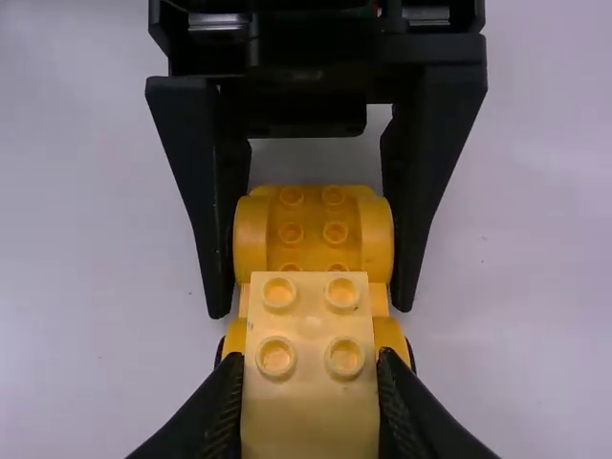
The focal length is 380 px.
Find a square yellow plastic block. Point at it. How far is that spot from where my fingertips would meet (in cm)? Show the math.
Where the fingertips would meet: at (309, 371), depth ≈ 9.5 cm
Square yellow plastic block: at (309, 389), depth ≈ 8.5 cm
Forward = object depth - fingertip depth = 8.5 - 9.5 = -1.0 cm
Right of the fingertips ≈ 0.0 cm
Down from the fingertips ≈ 0.0 cm
Straight-line distance = sqrt(forward^2 + right^2 + down^2) = sqrt((-1.0)^2 + 0.0^2 + 0.0^2) = 1.0 cm
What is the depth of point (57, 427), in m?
0.126
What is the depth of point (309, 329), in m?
0.092
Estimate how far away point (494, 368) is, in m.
0.138
